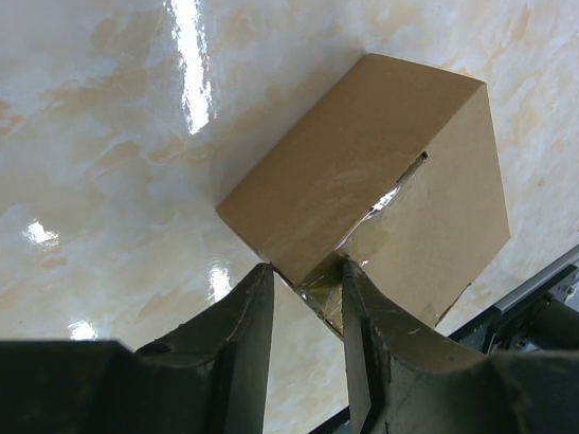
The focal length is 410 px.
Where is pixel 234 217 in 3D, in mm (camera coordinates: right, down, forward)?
(-22, 0, 168)

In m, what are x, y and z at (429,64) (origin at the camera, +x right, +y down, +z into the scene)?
(0.074, -0.081, 0.215)

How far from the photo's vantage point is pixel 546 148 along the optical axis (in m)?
0.346

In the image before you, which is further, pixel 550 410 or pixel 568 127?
pixel 568 127

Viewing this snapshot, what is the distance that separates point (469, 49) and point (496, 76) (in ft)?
0.132

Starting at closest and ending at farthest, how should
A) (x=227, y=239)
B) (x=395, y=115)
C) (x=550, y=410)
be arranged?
(x=550, y=410), (x=395, y=115), (x=227, y=239)

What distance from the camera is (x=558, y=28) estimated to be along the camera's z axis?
10.77 inches

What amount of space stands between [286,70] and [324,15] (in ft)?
0.089

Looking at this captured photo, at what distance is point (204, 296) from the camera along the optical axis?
195mm

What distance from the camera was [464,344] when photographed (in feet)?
1.375

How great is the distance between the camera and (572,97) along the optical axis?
0.332 metres

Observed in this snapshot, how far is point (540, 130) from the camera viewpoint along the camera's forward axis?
0.323 m

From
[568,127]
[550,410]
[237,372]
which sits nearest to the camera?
[550,410]

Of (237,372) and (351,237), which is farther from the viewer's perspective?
(351,237)

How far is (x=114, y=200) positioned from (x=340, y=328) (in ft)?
0.312

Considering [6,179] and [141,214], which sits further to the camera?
[141,214]

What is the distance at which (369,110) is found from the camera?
16.3 cm

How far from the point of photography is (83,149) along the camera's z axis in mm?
137

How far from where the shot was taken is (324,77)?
0.591ft

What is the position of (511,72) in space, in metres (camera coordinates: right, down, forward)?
(0.145, -0.094, 0.264)

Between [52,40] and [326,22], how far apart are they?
101mm

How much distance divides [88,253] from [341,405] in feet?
0.822

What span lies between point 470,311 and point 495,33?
0.881 feet
